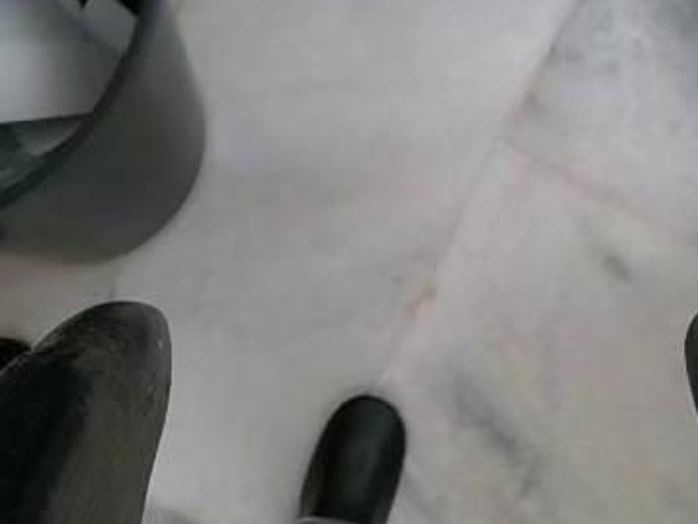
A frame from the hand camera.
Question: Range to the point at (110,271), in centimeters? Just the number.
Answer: 66.2

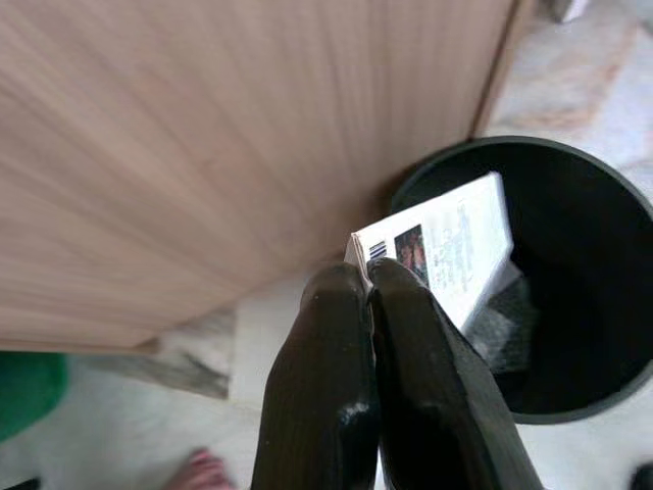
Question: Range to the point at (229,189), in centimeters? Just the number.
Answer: 37.0

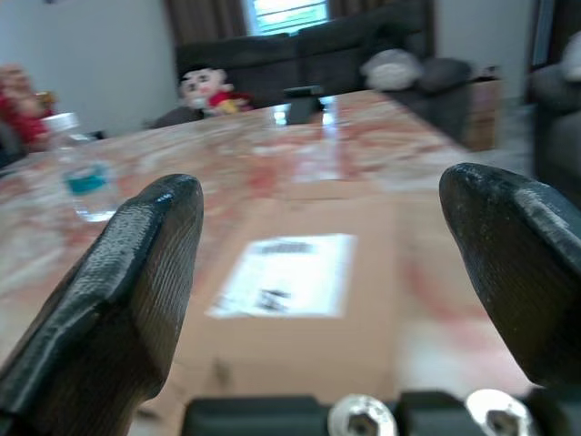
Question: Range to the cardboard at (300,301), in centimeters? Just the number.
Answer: 25.7

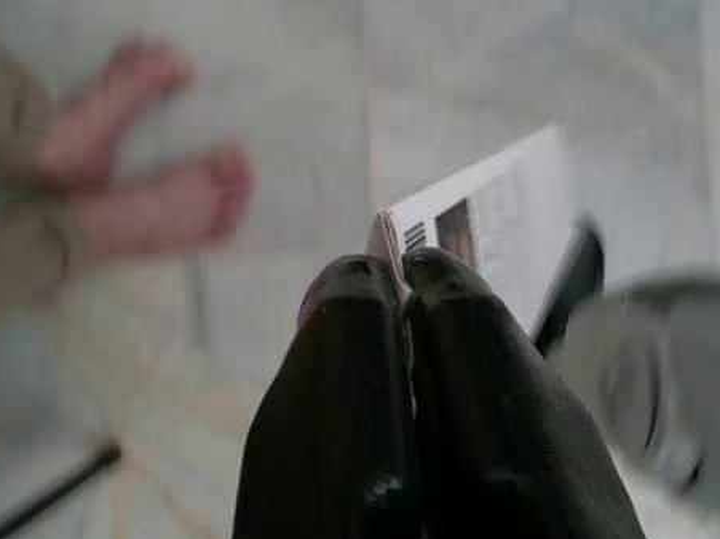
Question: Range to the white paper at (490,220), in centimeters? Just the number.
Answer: 17.7

